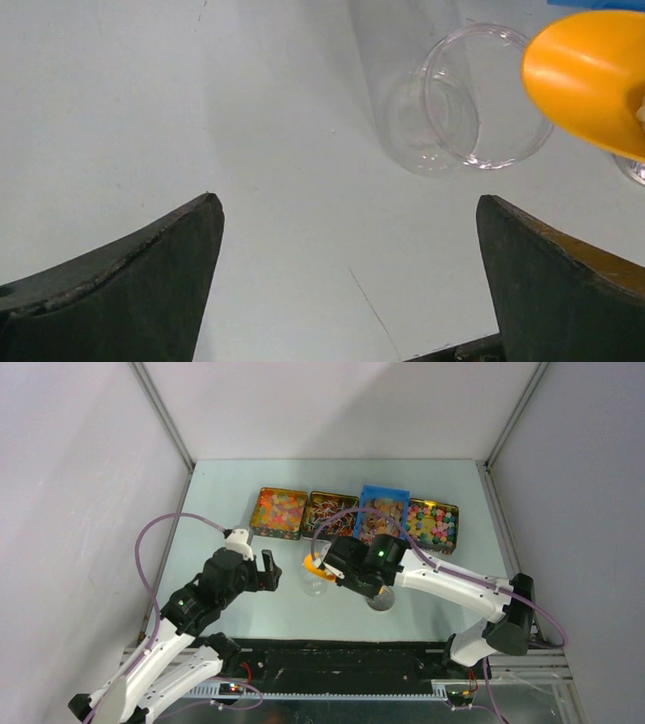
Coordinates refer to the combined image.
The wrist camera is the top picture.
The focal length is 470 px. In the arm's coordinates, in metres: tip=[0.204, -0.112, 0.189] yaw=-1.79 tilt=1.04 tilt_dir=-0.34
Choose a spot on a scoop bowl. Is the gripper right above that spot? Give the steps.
Scoop bowl: pixel (602, 67)
Spot straight below the gripper: (293, 212)
Error right in the image ≈ 0.124 m
Error up in the image ≈ 0.064 m
Image right, in the arm's axes = (cos(yaw), sin(yaw)) = (cos(-1.79), sin(-1.79)) = (-0.217, -0.976)
Image up, in the arm's axes = (-sin(yaw), cos(yaw)) = (0.976, -0.217)
Move = error right · image right + error up · image up = 0.124 · (-0.217, -0.976) + 0.064 · (0.976, -0.217) = (0.036, -0.135) m
New position = tip + move = (0.204, -0.112) + (0.036, -0.135) = (0.240, -0.247) m
Distance to move = √(0.036² + (-0.135)²) = 0.140 m
Lined up (within 0.02 m)? 0.140 ≥ 0.02, so no
